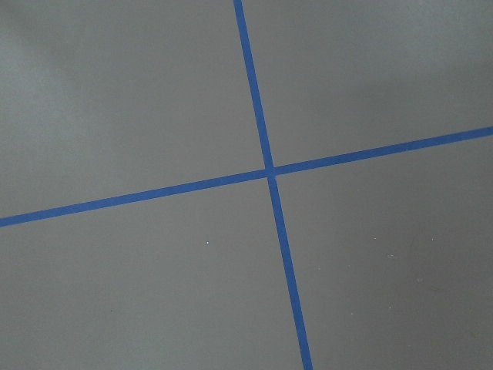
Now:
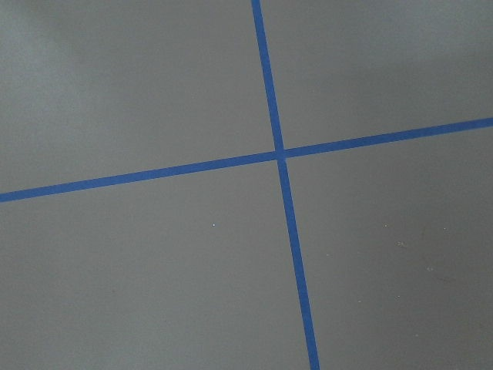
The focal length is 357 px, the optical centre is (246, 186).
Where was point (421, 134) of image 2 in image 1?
[406, 148]
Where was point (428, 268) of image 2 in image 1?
[418, 279]
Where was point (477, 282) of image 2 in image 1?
[467, 291]
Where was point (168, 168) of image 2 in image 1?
[162, 189]
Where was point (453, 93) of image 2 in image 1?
[435, 108]
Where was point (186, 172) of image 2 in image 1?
[180, 192]
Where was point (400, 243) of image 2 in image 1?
[390, 256]
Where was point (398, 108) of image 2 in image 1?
[383, 124]
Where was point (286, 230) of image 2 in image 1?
[278, 246]
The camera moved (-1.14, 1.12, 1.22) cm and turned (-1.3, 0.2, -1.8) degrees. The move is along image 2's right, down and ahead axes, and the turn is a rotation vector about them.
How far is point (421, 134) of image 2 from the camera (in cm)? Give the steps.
Match in image 1: (406, 148)
Lens distortion: small
With the camera's turn undone = (406, 148) rotated by (1.3, -0.2, 1.8) degrees = (406, 145)
Shift in x = 406 - 421 = -15 px
Pixels from centre = 406 - 246 = 160 px
Depth = (focal length * move right - pixels from centre * move ahead) / shift = (357 * (-1.14) - 160 * 1.22) / (-15) = (-406.98 - 195.2) / (-15) = -602.18 / (-15) = 40.1 cm
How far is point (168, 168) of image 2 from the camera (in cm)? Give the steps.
Match in image 1: (162, 189)
Lens distortion: small
With the camera's turn undone = (162, 189) rotated by (1.3, -0.2, 1.8) degrees = (161, 178)
Shift in y = 178 - 168 = 10 px
Pixels from centre = 178 - 186 = -8 px
Depth = (focal length * move down - pixels from centre * move ahead) / shift = (357 * 1.12 - (-8) * 1.22) / 10 = (399.84 - (-9.76)) / 10 = 409.6 / 10 = 41.0 cm
